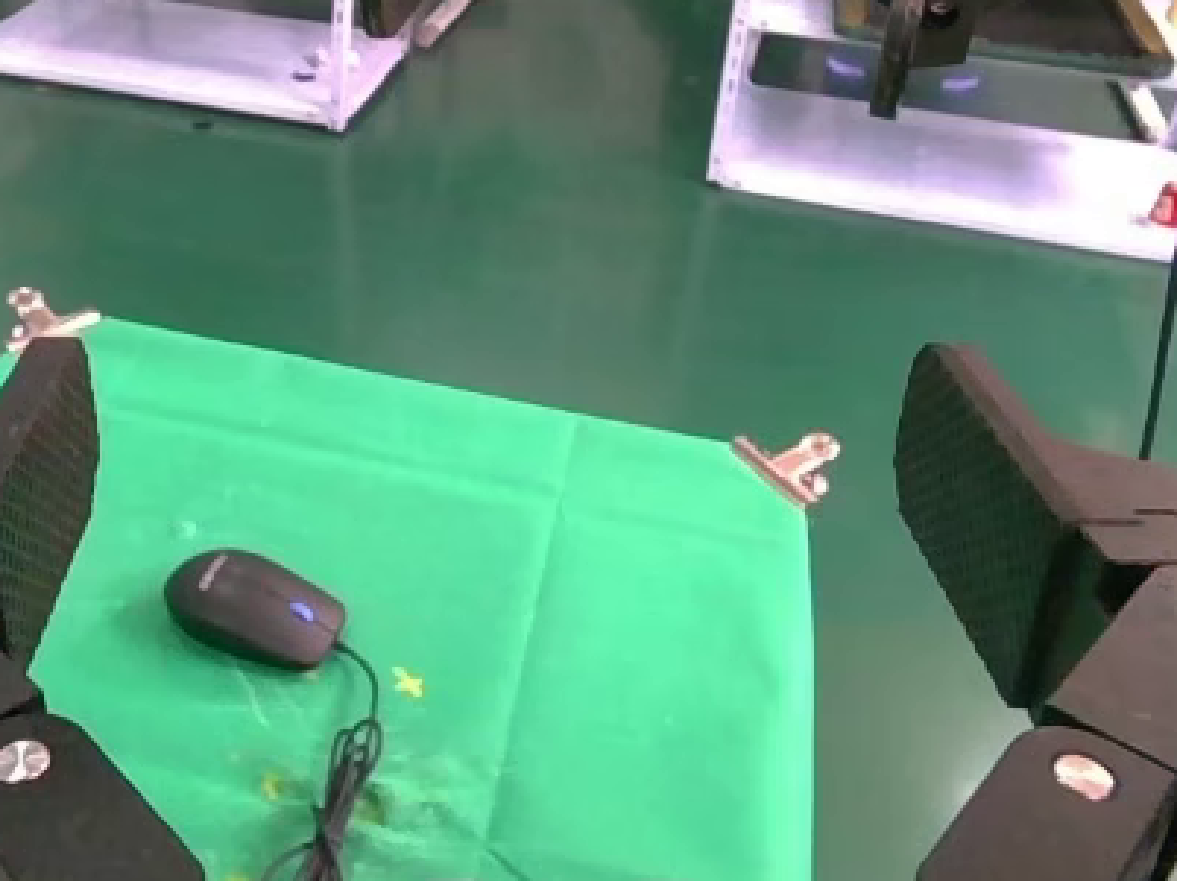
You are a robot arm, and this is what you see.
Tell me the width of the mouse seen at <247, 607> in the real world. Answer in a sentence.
The breadth of the mouse seen at <247, 607> is about 5.5 cm.

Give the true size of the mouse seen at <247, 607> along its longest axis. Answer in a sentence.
Physically, the mouse seen at <247, 607> is about 10.2 cm in length.

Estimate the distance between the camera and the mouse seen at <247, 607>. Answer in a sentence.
The estimated depth of the mouse seen at <247, 607> from the camera is 72.1 cm.

